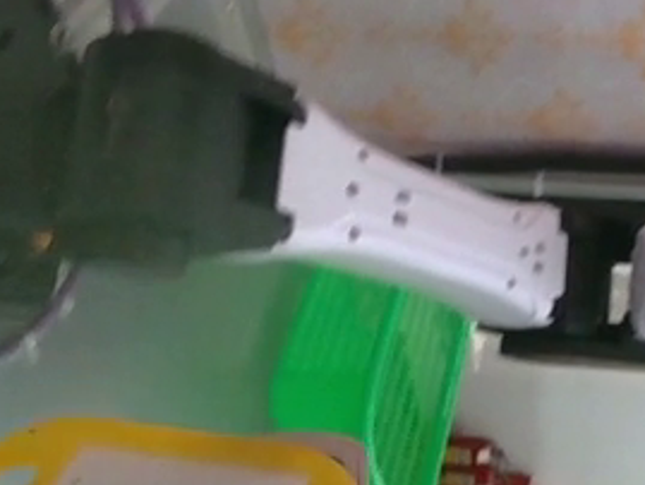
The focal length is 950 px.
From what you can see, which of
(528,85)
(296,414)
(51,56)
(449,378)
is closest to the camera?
(51,56)

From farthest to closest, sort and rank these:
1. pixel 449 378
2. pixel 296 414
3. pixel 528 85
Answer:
pixel 449 378 > pixel 296 414 > pixel 528 85

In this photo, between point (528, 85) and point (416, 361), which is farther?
point (416, 361)

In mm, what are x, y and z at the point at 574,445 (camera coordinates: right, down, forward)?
(1155, 934, 4194)

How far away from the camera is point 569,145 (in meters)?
0.716

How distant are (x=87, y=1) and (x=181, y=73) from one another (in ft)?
0.652

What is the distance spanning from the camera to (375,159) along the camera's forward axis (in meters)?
0.405

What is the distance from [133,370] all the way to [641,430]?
12.579 feet

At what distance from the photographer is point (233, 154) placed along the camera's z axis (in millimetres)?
357

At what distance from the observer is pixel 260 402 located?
750 mm

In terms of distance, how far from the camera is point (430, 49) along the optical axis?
0.693 metres

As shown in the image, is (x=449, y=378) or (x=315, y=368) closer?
(x=315, y=368)

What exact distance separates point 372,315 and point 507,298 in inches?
10.92

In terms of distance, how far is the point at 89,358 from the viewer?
1.746 ft

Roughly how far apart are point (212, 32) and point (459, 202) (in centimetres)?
27.5

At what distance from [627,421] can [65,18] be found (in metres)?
3.896

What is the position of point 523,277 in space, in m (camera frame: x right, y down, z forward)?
(0.102, 0.017, 0.468)

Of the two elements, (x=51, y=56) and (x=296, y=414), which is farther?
(x=296, y=414)

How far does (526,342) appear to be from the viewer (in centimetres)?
50.1

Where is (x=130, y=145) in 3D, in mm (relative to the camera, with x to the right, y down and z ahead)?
(-64, -33, 339)

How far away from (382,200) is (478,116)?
33.8 centimetres

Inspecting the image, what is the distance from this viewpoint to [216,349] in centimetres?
67.4

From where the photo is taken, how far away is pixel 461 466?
14.719 ft
